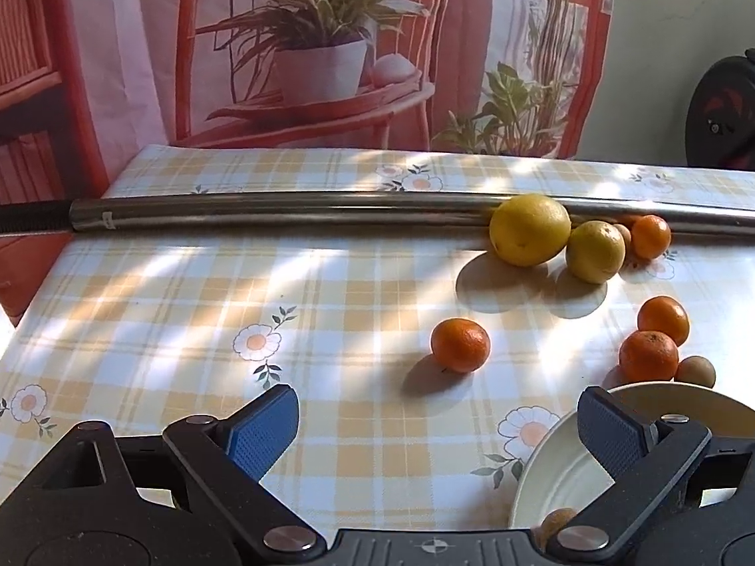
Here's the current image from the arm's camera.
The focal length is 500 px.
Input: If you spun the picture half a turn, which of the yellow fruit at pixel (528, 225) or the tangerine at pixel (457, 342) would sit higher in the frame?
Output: The tangerine
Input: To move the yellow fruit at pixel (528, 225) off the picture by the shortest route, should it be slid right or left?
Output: Right
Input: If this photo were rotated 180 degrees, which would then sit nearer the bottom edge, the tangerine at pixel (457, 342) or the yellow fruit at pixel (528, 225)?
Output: The yellow fruit
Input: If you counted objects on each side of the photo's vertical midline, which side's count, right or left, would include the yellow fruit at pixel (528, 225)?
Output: Right
